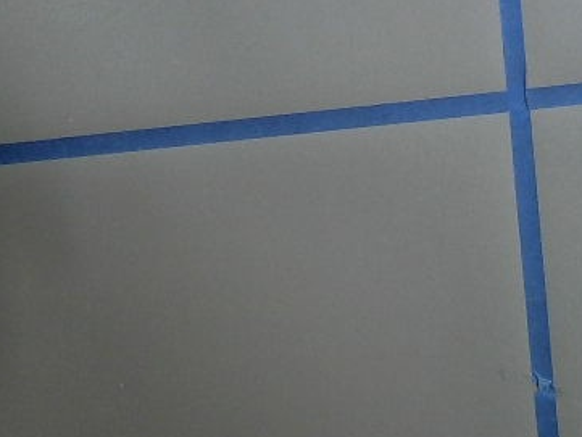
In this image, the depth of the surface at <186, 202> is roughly 0.364 metres.
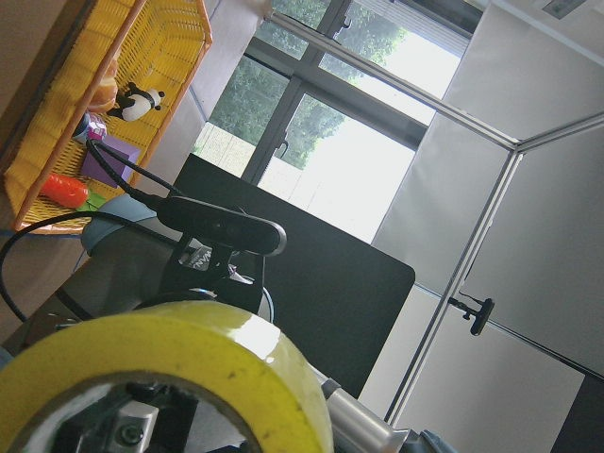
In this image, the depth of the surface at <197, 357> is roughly 0.142 metres.
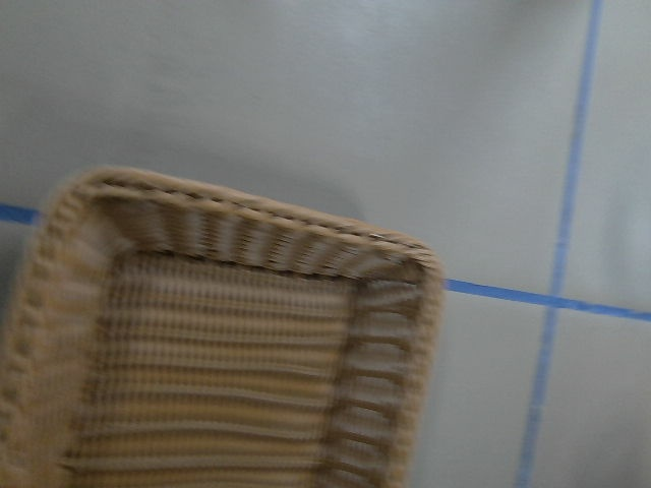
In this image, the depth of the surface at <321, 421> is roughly 0.348 metres.
